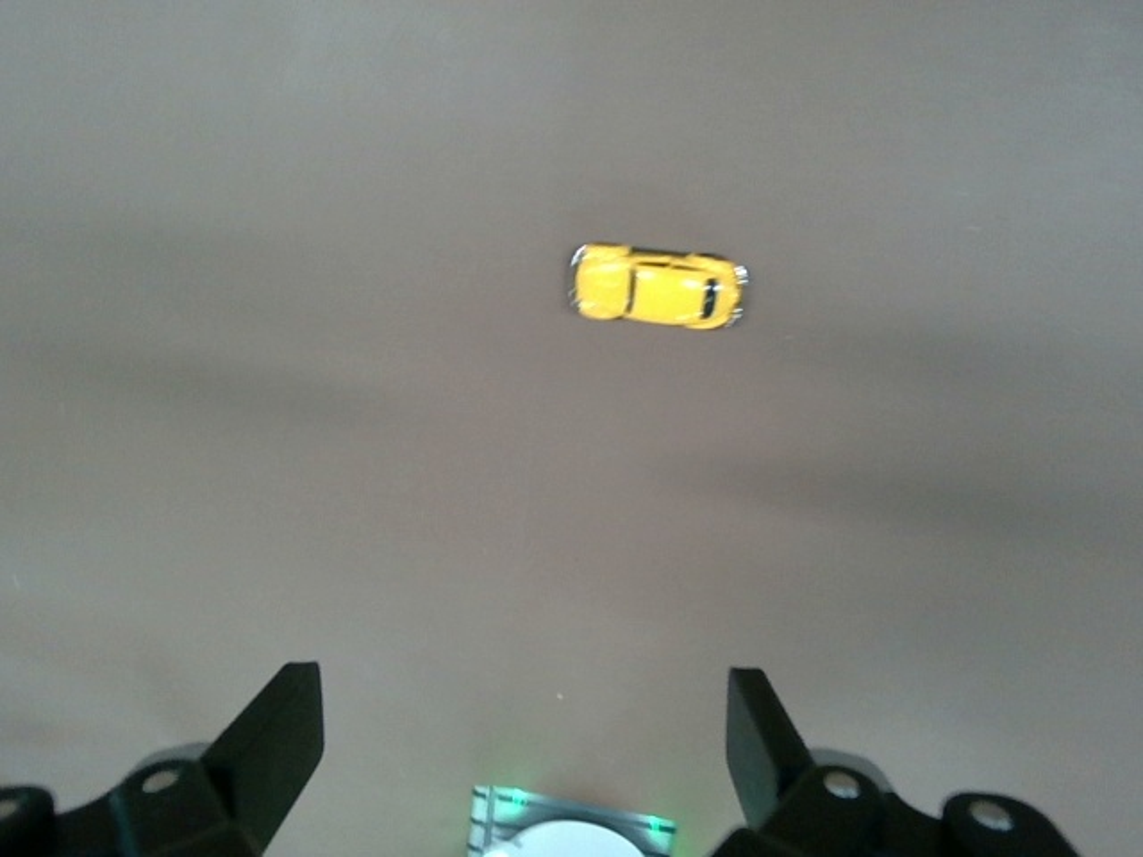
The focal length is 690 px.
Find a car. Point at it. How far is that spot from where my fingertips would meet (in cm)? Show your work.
Where the fingertips would meet: at (530, 682), depth ≈ 16.4 cm
Car: at (620, 281), depth ≈ 43.1 cm
Forward = object depth − fingertip depth = 43.1 − 16.4 = 26.7 cm
Right of the fingertips ≈ 3.9 cm
Down from the fingertips ≈ -15.3 cm
Distance = √(forward² + right² + down²) = √(26.7² + 3.9² + (-15.3)²) = 31.0 cm
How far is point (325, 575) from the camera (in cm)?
57.5
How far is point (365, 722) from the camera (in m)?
0.634
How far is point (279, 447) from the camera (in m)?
0.534
